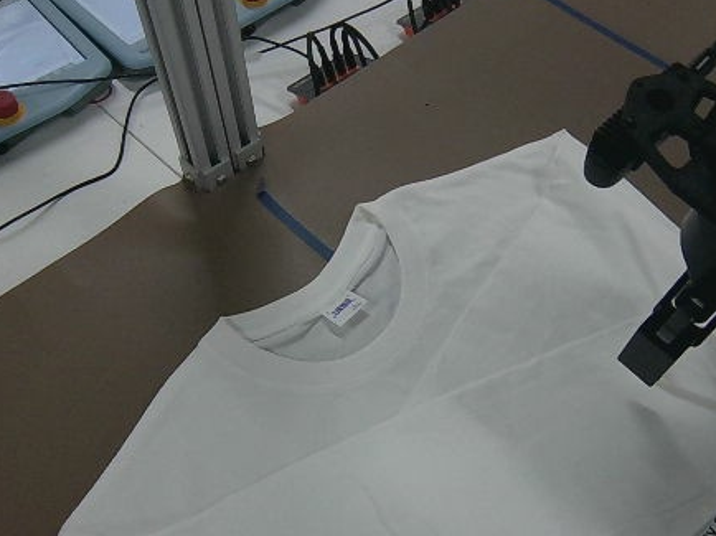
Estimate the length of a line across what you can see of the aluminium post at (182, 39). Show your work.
Physical span ≈ 6.7 cm
Opposite edges: (148, 49), (239, 23)
Span in the image = √((239 - 148)² + (49 - 23)²) = 95 px
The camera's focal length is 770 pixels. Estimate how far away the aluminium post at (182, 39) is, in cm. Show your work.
Depth = focal length · physical span / span in the image = 770 · 6.7 / 95 = 54.3 cm
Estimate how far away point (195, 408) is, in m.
0.539
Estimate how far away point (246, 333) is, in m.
0.575
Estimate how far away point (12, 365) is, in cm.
55.5
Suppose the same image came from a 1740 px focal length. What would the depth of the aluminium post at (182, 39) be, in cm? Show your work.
Depth = focal length · physical span / span in the image = 1740 · 6.7 / 95 = 122.7 cm
